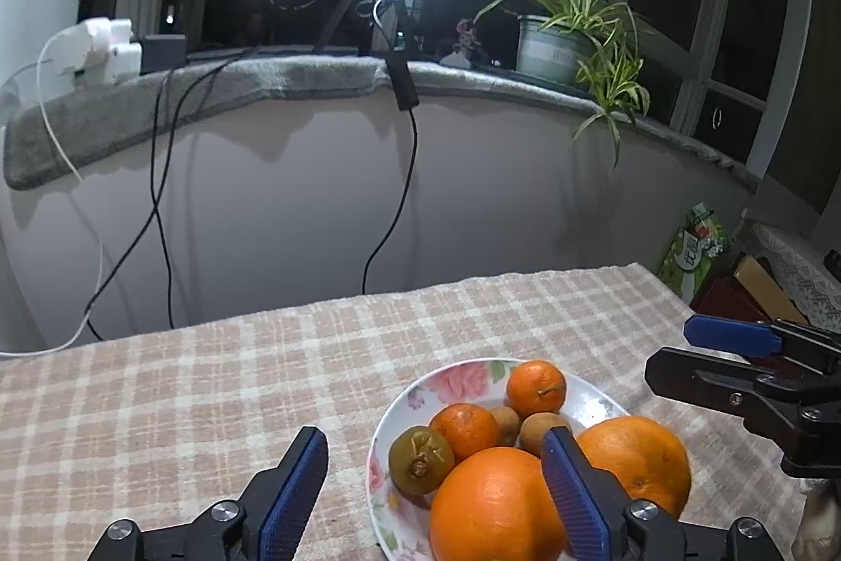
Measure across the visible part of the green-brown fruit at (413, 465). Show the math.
Real size ~ 3.3 cm
Opposite edges: (394, 485), (443, 436)
Size in pixels = sqrt((443 - 394)**2 + (485 - 436)**2) = 69 px
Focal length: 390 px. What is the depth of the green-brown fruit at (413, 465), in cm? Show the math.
Distance from the camera = focal length * real size / size in pixels = 390 * 3.3 / 69 = 18.7 cm
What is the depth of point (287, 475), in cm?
8.8
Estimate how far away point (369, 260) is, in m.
0.48
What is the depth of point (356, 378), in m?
0.27
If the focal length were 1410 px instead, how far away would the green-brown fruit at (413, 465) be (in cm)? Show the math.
Distance from the camera = focal length * real size / size in pixels = 1410 * 3.3 / 69 = 67.4 cm
